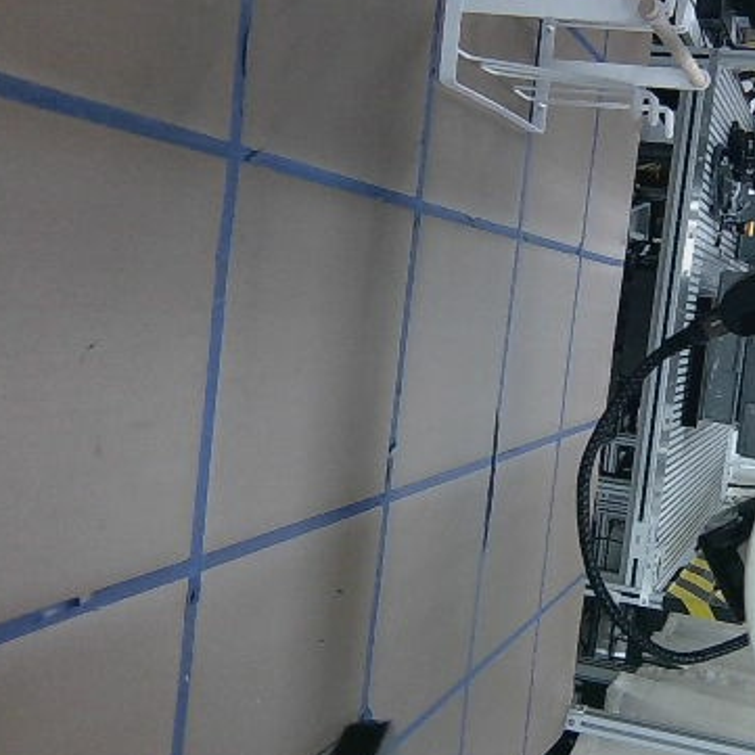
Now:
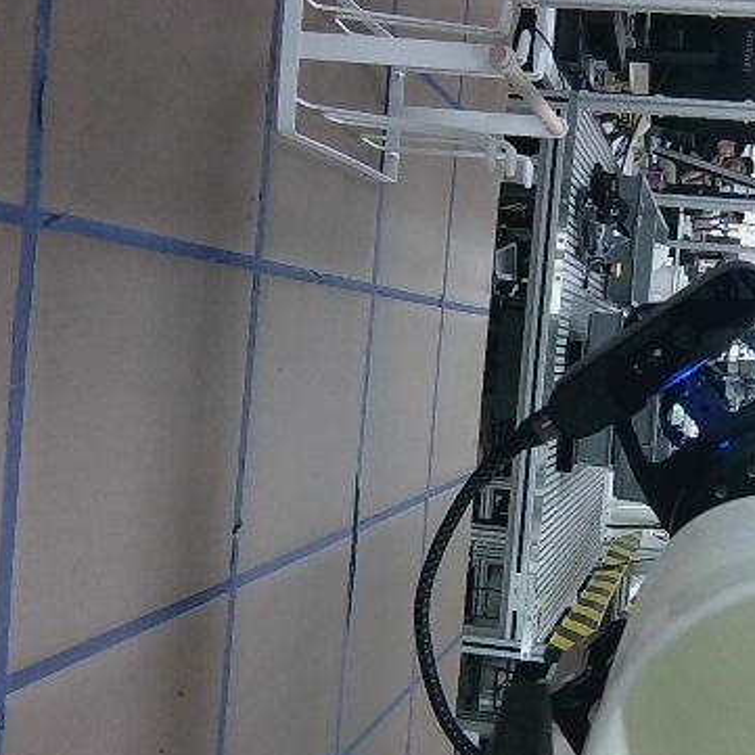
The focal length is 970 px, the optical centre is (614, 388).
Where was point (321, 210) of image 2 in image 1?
[475, 157]
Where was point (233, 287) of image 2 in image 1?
[396, 225]
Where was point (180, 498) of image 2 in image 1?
[346, 415]
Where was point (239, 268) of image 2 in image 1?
[402, 208]
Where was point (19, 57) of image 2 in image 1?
[229, 7]
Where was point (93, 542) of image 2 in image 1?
[274, 446]
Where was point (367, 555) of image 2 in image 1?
[503, 485]
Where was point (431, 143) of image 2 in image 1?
[578, 94]
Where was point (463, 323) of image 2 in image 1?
[598, 273]
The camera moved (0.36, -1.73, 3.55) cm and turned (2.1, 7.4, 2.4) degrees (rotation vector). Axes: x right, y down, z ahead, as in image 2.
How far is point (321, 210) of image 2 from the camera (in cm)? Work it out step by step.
In image 1: (475, 157)
Lens distortion: small
With the camera's turn undone = (475, 157) rotated by (-2.1, -7.4, -2.4) degrees = (337, 197)
Parallax in x = 337 − 321 = 16 px
Pixels from centre = 337 − 614 = -277 px
Depth = (focal length × move right − pixels from centre × move ahead) ÷ parallax = (970 × 0.36 − (-277) × 3.55) ÷ 16 = (349.2 − (-983.35)) ÷ 16 = 1332.55 ÷ 16 = 83.3 cm
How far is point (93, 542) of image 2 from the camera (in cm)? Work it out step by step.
In image 1: (274, 446)
Lens distortion: small
With the camera's turn undone = (274, 446) rotated by (-2.1, -7.4, -2.4) degrees = (128, 504)
Parallax in y = 504 − 542 = -38 px
Pixels from centre = 504 − 388 = 116 px
Depth = (focal length × move down − pixels from centre × move ahead) ÷ parallax = (970 × (-1.73) − 116 × 3.55) ÷ (-38) = (-1678.1 − 411.8) ÷ (-38) = -2089.9 ÷ (-38) = 55.0 cm
